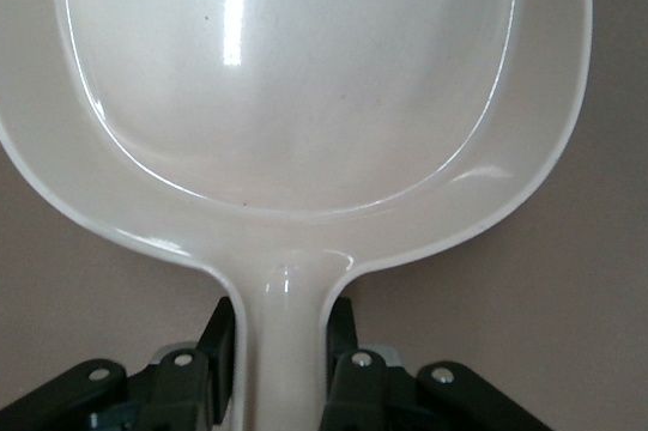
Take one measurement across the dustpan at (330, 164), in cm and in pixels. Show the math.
Actual span ~ 19.1 cm
Edge pixels: (8, 155), (550, 171)
Span in the image = sqrt((550 - 8)**2 + (171 - 155)**2) = 542 px
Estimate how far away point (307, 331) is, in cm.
14.7
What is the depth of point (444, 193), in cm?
20.1
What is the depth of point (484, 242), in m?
0.221
